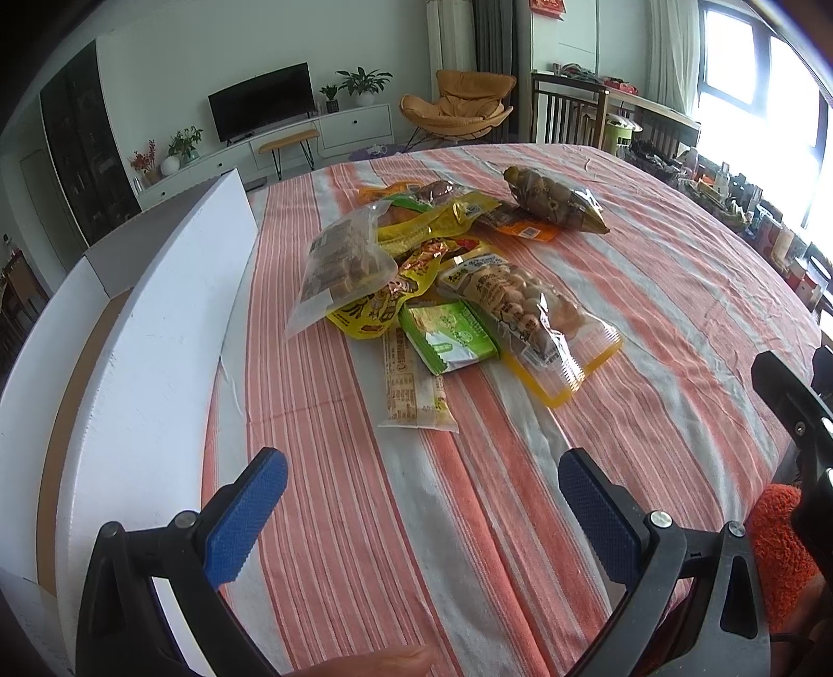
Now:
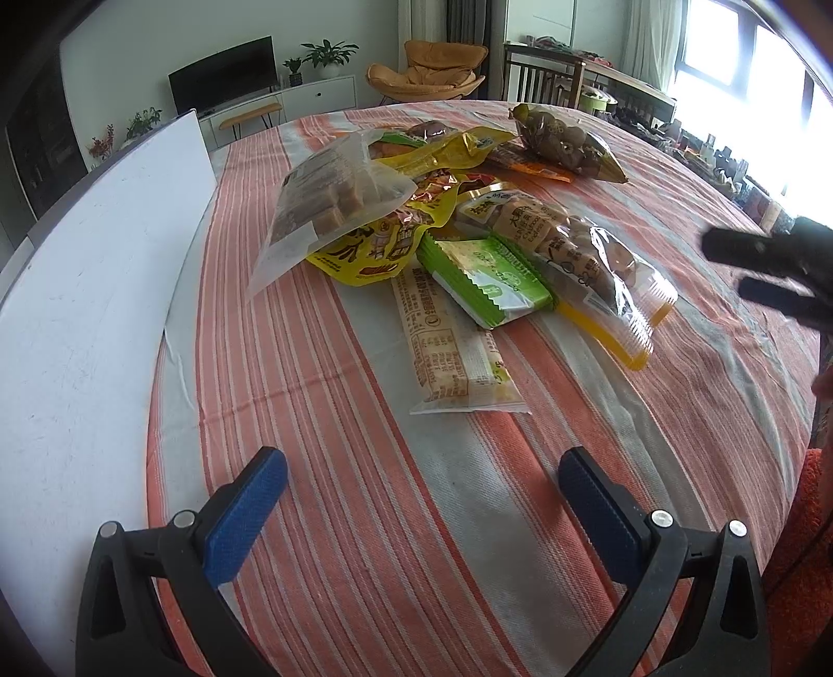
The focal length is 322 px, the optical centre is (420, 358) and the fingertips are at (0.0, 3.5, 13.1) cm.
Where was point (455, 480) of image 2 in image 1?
[404, 472]
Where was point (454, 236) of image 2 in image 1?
[432, 300]
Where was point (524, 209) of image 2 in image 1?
[487, 277]
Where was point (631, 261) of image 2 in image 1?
[576, 316]
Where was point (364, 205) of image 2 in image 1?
[368, 274]
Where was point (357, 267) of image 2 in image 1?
[360, 324]
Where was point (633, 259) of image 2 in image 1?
[578, 315]
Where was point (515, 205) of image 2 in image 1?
[482, 274]
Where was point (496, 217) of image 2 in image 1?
[466, 284]
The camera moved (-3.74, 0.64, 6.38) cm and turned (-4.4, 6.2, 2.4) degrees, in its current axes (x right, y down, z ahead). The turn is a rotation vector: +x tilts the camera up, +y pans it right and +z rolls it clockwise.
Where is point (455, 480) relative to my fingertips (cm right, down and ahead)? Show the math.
Match in image 1: (404, 472)
Lens distortion: small
With the camera's turn undone = (404, 472) rotated by (4.4, -6.2, -2.4) degrees = (374, 447)
Disparity in x = 374 - 455 = -81 px
Pixels from centre = 374 - 420 = -46 px
Depth = (focal length * move right - pixels from centre * move ahead) / disparity = (322 * (-3.74) - (-46) * 6.38) / (-81) = (-1204.28 - (-293.48)) / (-81) = -910.8 / (-81) = 11.2 cm
Right of the camera: about 1.3 cm
Down from the camera: about 4.5 cm
From the fingertips = (right, down, depth) - fingertips = (1.3, 4.5, 11.2) - (0.0, 3.5, 13.1) = (1.3, 1.0, -1.9) cm
Would the fingertips close on that exact spot? yes
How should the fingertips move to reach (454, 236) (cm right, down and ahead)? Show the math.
Match in image 1: (432, 300)
Lens distortion: small
With the camera's turn undone = (432, 300) rotated by (4.4, -6.2, -2.4) degrees = (394, 274)
Disparity in x = 394 - 454 = -60 px
Pixels from centre = 394 - 420 = -26 px
Depth = (focal length * move right - pixels from centre * move ahead) / disparity = (322 * (-3.74) - (-26) * 6.38) / (-60) = (-1204.28 - (-165.88)) / (-60) = -1038.4 / (-60) = 17.3 cm
Right of the camera: about 1.9 cm
Down from the camera: about -6.9 cm
From the fingertips = (right, down, depth) - fingertips = (1.9, -6.9, 17.3) - (0.0, 3.5, 13.1) = (1.9, -10.4, 4.2) cm
Would the fingertips close on that exact spot? no
